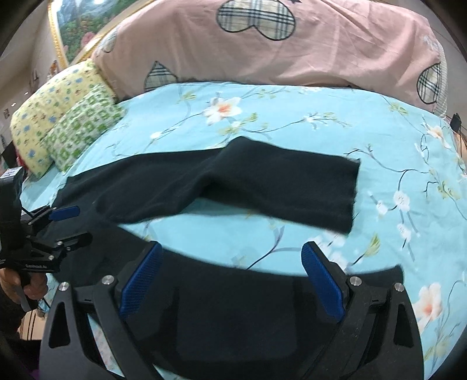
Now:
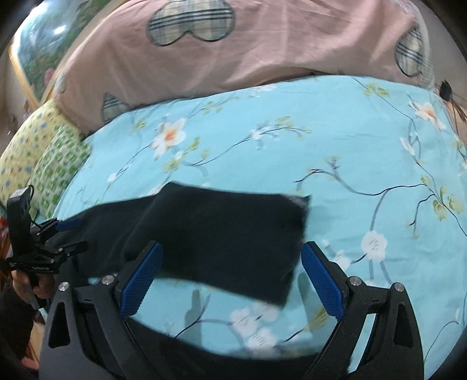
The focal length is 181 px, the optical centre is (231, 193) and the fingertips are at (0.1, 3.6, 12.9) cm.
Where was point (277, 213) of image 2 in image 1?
[338, 167]
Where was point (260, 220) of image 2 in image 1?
[325, 171]
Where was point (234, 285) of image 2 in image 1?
[305, 217]
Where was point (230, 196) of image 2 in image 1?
[299, 153]
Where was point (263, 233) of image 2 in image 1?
[328, 179]
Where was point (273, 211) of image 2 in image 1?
[335, 166]
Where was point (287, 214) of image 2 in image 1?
[347, 169]
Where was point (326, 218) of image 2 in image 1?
[368, 179]
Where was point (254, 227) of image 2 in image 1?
[321, 175]
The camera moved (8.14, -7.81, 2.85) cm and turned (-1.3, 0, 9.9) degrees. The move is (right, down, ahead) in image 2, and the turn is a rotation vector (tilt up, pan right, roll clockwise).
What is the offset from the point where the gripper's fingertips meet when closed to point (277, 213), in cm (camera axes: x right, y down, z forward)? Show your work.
In image 1: (338, 167)
Lens distortion: too large to triangulate
Depth by eye ≈ 16.4 cm
Right of the camera = (x − centre x) × depth / focal length = (277 − 231) × 16.4 / 181 = 4.2 cm
Down from the camera = (y − centre y) × depth / focal length = (213 − 193) × 16.4 / 181 = 1.8 cm
Offset = (right, down, depth) − fingertips = (4.2, 1.8, 16.4) − (0.1, 3.6, 12.9) = (4.1, -1.8, 3.5) cm
Would closing now pinch that exact spot? no
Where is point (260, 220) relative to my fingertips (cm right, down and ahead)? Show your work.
In image 1: (325, 171)
Lens distortion: too large to triangulate
Depth by eye ≈ 16.9 cm
Right of the camera = (x − centre x) × depth / focal length = (260 − 231) × 16.9 / 181 = 2.7 cm
Down from the camera = (y − centre y) × depth / focal length = (220 − 193) × 16.9 / 181 = 2.5 cm
Offset = (right, down, depth) − fingertips = (2.7, 2.5, 16.9) − (0.1, 3.6, 12.9) = (2.6, -1.1, 4.0) cm
Would closing now pinch that exact spot? no
